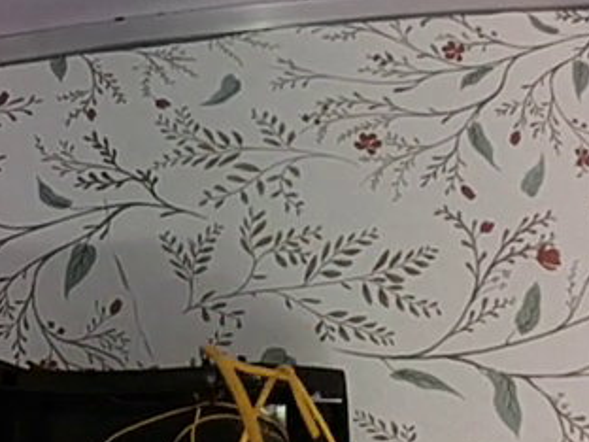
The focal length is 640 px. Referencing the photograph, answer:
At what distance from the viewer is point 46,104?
0.370 meters

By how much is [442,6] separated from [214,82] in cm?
16.8

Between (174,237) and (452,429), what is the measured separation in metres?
0.183

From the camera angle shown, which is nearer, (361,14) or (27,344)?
(27,344)

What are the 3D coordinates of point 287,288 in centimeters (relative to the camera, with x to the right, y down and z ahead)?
(-0.3, 3.6, 34.5)

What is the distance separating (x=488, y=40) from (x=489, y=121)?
0.207ft

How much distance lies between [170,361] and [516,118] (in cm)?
25.5

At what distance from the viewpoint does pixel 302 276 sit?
34.8 centimetres

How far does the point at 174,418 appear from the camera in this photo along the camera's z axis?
1.027 ft

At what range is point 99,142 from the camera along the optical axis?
36.4 centimetres

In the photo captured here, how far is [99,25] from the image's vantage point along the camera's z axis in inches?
15.82

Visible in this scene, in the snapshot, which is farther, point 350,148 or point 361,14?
point 361,14

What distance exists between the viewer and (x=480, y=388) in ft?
1.097

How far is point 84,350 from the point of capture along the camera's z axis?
325 millimetres

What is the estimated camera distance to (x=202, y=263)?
346 millimetres

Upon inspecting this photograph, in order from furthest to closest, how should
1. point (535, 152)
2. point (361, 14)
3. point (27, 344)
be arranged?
point (361, 14)
point (535, 152)
point (27, 344)

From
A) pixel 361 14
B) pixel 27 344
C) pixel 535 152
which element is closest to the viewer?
pixel 27 344

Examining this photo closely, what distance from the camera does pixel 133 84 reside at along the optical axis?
378mm

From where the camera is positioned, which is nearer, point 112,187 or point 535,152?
point 112,187

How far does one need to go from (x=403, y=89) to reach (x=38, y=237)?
23.5 cm

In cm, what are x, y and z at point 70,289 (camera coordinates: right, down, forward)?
(-12.1, 3.9, 33.5)

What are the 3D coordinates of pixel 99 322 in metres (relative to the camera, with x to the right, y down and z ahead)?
(-0.104, 0.055, 0.331)

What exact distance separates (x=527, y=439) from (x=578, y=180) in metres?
0.162
